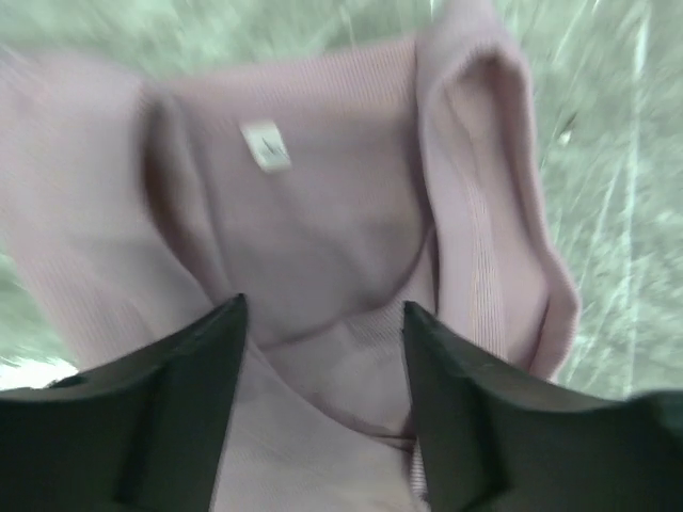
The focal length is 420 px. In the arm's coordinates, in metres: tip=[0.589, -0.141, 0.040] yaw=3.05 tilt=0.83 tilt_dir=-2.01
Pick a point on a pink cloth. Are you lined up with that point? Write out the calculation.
Pink cloth: at (143, 216)
Spot straight below the gripper: (309, 297)
Offset right in the image ≈ -0.057 m
Offset up in the image ≈ 0.033 m
Image right, in the arm's axes = (cos(yaw), sin(yaw)) = (cos(3.05), sin(3.05)) = (-0.996, 0.091)
Image up, in the arm's axes = (-sin(yaw), cos(yaw)) = (-0.091, -0.996)
Move = offset right · image right + offset up · image up = -0.057 · (-0.996, 0.091) + 0.033 · (-0.091, -0.996) = (0.054, -0.038) m
Target = tip + move = (0.589, -0.141) + (0.054, -0.038) = (0.643, -0.179) m
Distance to move = √(0.054² + (-0.038)²) = 0.066 m
Lined up (within 0.02 m)? 0.066 ≥ 0.02, so no
